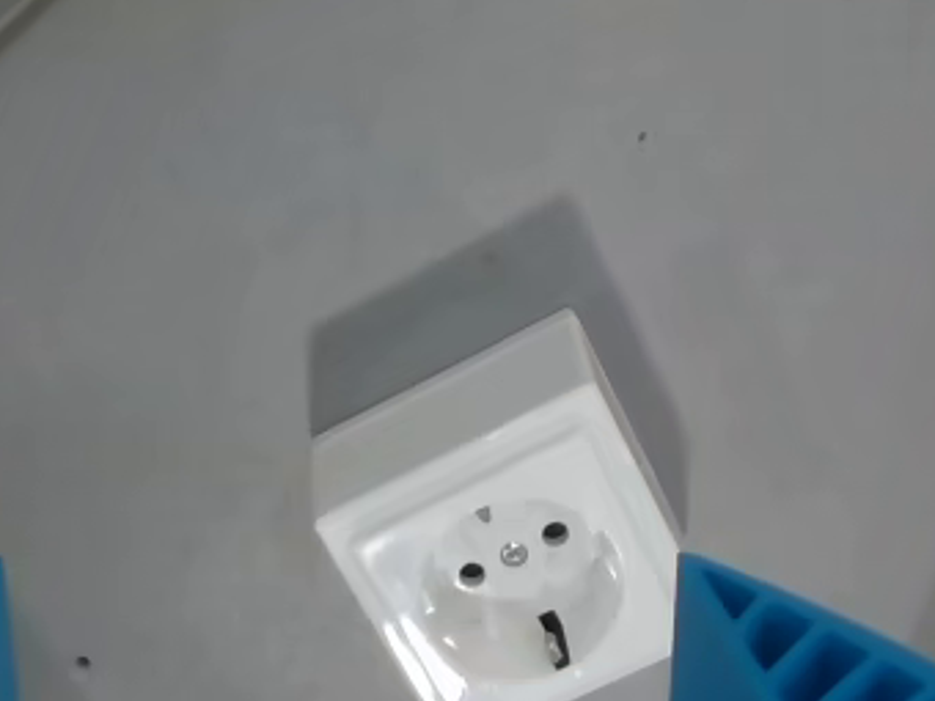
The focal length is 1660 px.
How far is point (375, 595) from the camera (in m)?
0.332
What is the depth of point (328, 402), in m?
0.363
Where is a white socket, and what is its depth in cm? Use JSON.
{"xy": [488, 507], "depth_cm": 32.8}
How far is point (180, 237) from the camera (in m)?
0.346
